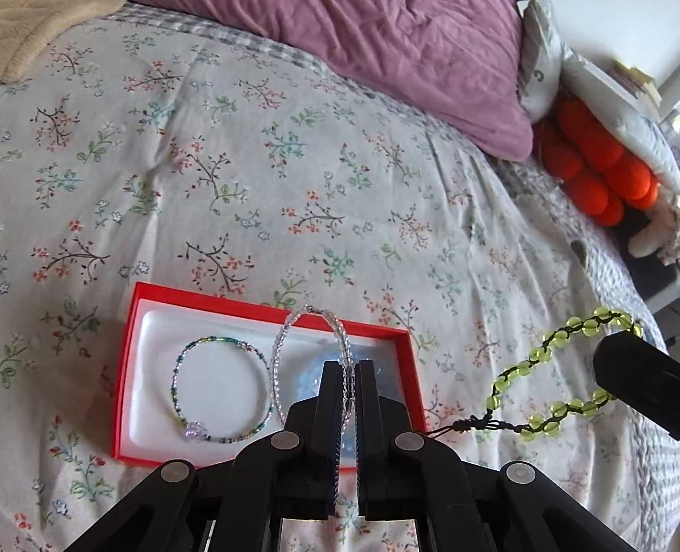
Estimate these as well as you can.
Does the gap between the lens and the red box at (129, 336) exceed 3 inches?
Yes

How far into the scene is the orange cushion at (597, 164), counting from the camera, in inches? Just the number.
25.1

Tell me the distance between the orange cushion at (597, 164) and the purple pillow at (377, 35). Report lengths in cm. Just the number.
59.1

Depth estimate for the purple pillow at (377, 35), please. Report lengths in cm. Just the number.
46.3

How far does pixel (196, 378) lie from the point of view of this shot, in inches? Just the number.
6.8

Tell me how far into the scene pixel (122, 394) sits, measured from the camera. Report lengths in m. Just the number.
0.139

